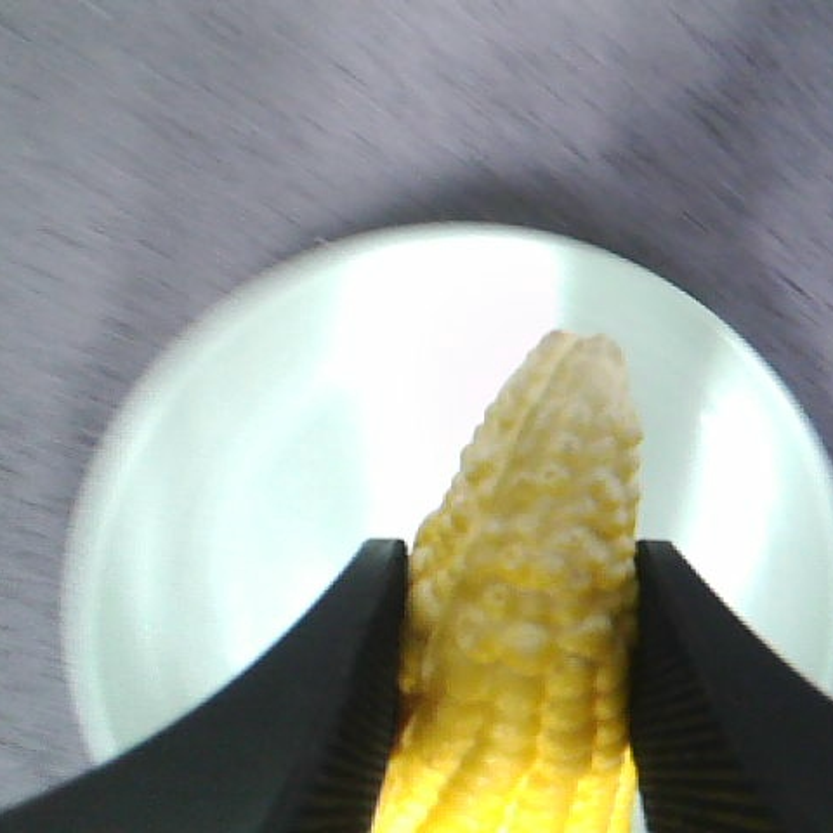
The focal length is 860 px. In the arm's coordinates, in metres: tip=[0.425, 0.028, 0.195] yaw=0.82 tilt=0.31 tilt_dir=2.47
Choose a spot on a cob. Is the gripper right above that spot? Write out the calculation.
Cob: pixel (512, 745)
Going straight down, the gripper lands at: (522, 603)
Gap right in the picture ≈ 0.000 m
Gap up in the picture ≈ -0.011 m
Picture right, in the arm's axes = (cos(yaw), sin(yaw)) = (cos(0.82), sin(0.82)) = (0.682, 0.731)
Picture up, in the arm's axes = (-sin(yaw), cos(yaw)) = (-0.731, 0.682)
Move = gap right * picture right + gap up * picture up = 0.000 * (0.682, 0.731) + (-0.011) * (-0.731, 0.682) = (0.008, -0.008) m
Goal = tip + move = (0.425, 0.028) + (0.008, -0.008) = (0.433, 0.020) m
Length of the move = sqrt(0.008^2 + (-0.008)^2) = 0.011 m
Lined up (within 0.02 m)? 0.011 < 0.02, so yes
